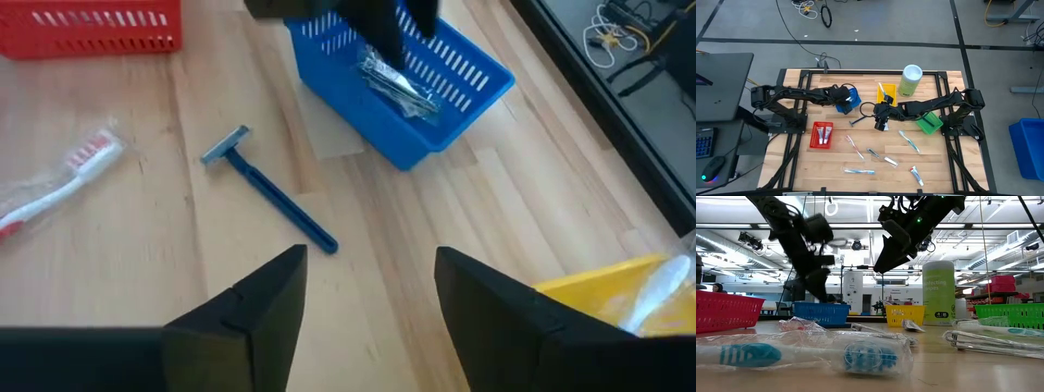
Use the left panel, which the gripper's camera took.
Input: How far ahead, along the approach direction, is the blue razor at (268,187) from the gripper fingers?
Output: Approx. 5.5 inches.
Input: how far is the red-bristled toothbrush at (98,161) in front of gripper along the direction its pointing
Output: Approx. 5.1 inches.
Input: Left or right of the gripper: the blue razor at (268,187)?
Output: Left.
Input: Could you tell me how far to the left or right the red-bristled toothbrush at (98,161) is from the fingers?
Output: Left 6.9 inches.
